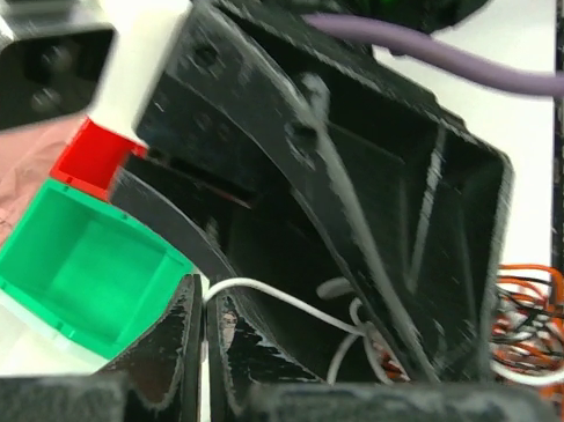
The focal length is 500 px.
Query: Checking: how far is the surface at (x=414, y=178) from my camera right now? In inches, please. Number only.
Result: 5.7
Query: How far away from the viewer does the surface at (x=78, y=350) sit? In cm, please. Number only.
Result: 40.6
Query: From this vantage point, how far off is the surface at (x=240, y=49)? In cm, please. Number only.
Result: 12.3
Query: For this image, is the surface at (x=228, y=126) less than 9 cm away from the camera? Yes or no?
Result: No
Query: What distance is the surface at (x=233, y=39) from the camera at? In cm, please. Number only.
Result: 12.2
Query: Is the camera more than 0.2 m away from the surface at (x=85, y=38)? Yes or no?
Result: No
